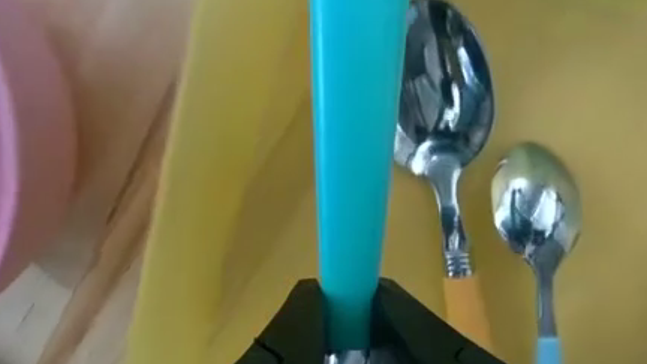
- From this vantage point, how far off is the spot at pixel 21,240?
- 144mm
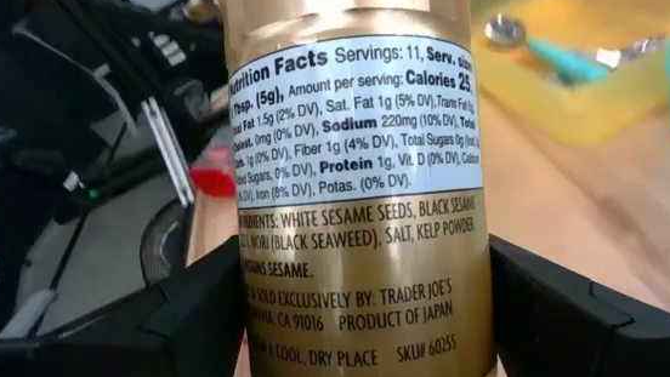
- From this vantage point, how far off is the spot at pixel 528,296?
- 85mm
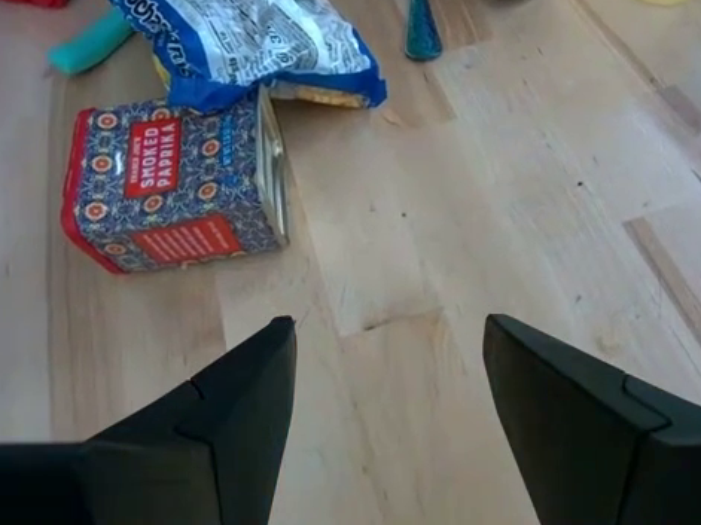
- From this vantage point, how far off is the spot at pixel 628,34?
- 259mm
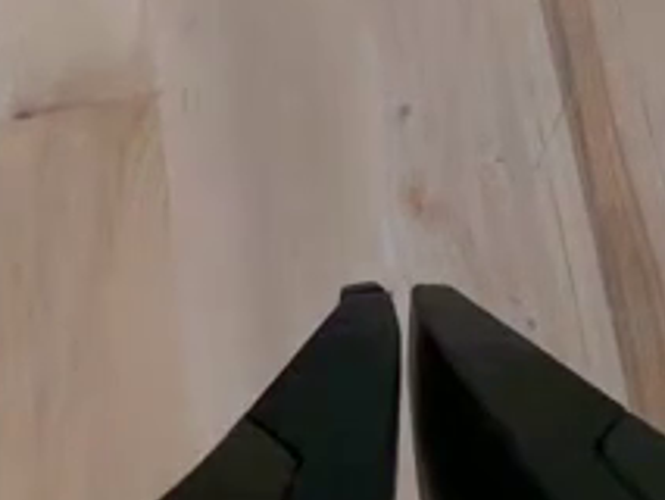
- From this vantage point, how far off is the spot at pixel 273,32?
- 226mm
